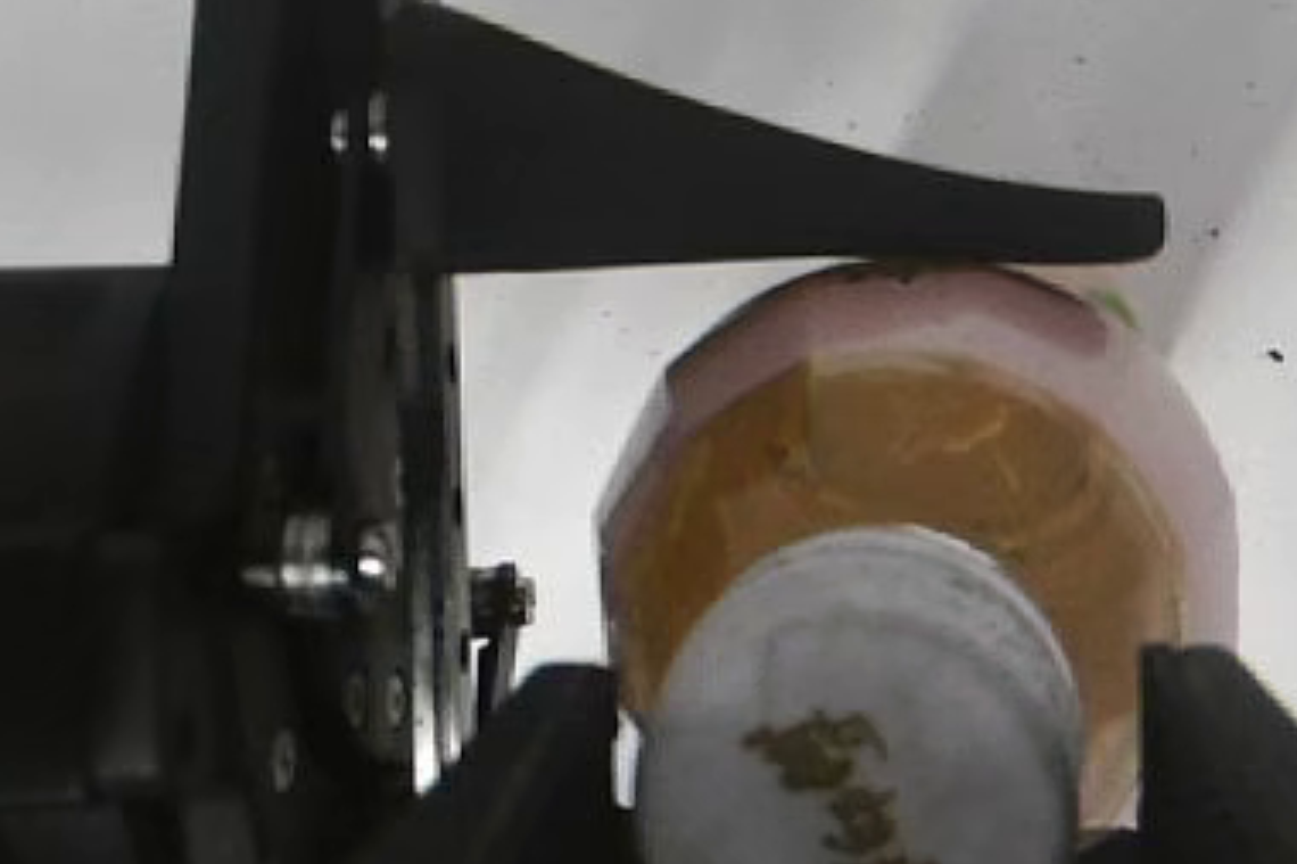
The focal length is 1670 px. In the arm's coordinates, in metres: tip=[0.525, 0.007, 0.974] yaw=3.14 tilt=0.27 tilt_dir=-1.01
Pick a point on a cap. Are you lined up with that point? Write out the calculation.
Cap: at (858, 824)
Where the gripper would land: (880, 780)
Error right in the picture ≈ 0.001 m
Error up in the picture ≈ 0.002 m
Picture right, in the arm's axes = (cos(yaw), sin(yaw)) = (cos(3.14), sin(3.14)) = (-1.000, 0.002)
Picture up, in the arm's axes = (-sin(yaw), cos(yaw)) = (-0.002, -1.000)
Move = error right × picture right + error up × picture up = 0.001 × (-1.000, 0.002) + 0.002 × (-0.002, -1.000) = (-0.001, -0.002) m
Target = tip + move = (0.525, 0.007) + (-0.001, -0.002) = (0.524, 0.005) m
Length of the move = √((-0.001)² + (-0.002)²) = 0.002 m
Lined up (within 0.02 m)? 0.002 < 0.02, so yes
